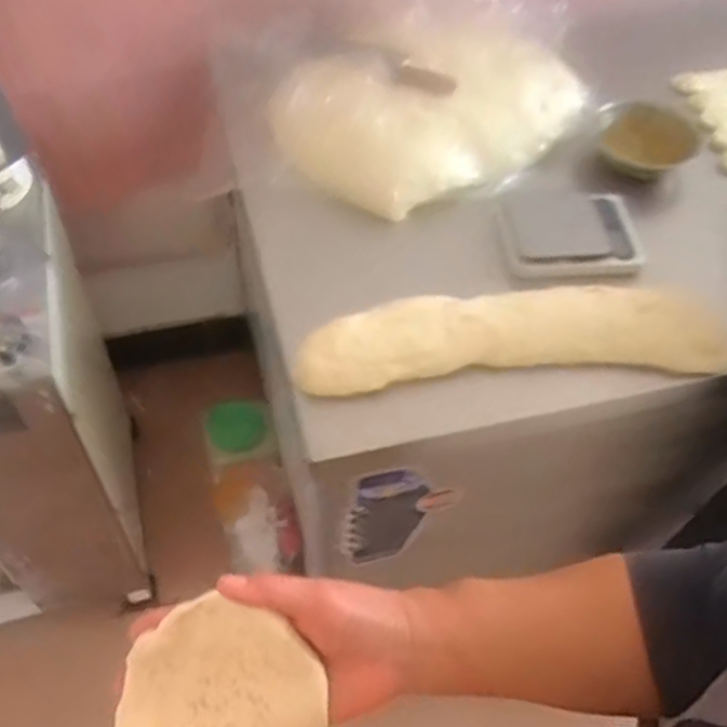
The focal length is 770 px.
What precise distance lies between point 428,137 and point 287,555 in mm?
713

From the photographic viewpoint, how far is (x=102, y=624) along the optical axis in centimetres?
155.3

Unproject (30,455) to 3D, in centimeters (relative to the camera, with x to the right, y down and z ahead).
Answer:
(-45.5, 12.5, 104.8)

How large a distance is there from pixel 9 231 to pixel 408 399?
59.2 cm

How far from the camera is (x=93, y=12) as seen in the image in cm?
124.1

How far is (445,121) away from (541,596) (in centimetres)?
79.7

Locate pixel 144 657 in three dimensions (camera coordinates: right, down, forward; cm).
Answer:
(-13.4, 18.0, 47.5)

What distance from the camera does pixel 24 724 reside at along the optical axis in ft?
5.211

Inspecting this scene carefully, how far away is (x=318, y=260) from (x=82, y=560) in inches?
25.97

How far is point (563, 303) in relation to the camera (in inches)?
35.94

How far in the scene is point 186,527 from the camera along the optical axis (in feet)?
5.888

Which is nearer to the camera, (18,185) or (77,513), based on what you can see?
(18,185)

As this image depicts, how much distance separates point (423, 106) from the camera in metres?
1.105

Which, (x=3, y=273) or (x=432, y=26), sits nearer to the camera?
(x=3, y=273)

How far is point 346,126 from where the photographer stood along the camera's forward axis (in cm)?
106.5

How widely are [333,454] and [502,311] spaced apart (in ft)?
0.839

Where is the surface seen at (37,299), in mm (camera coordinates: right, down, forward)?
(-434, -85, 1014)

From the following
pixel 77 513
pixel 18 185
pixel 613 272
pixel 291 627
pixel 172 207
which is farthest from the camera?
pixel 172 207

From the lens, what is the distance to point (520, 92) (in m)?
1.136

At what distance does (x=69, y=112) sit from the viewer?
132.8 cm

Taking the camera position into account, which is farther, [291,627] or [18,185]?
[18,185]

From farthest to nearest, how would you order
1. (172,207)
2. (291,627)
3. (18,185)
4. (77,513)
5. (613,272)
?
(172,207) → (77,513) → (18,185) → (613,272) → (291,627)

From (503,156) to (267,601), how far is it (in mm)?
841
